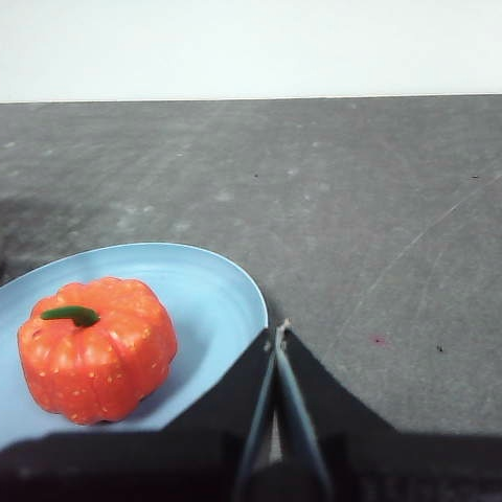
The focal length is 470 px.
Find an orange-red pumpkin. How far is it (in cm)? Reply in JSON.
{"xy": [96, 347], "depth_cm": 23.1}
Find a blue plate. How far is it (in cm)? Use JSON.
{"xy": [215, 288], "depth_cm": 33.7}
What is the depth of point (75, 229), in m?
0.439
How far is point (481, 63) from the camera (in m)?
0.678
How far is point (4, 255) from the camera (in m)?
0.405
